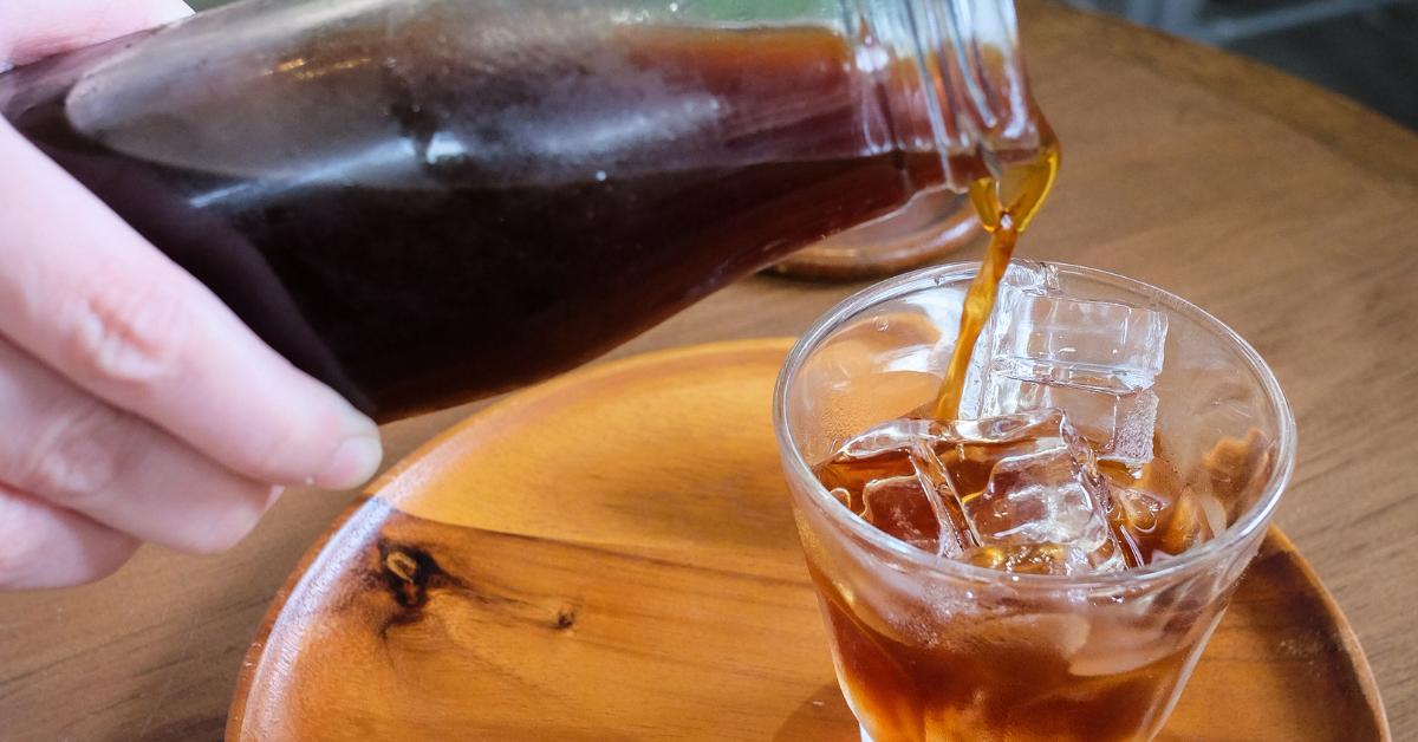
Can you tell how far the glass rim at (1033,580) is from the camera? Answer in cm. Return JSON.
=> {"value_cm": 20.7}
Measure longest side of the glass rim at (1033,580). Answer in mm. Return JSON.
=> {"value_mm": 81}
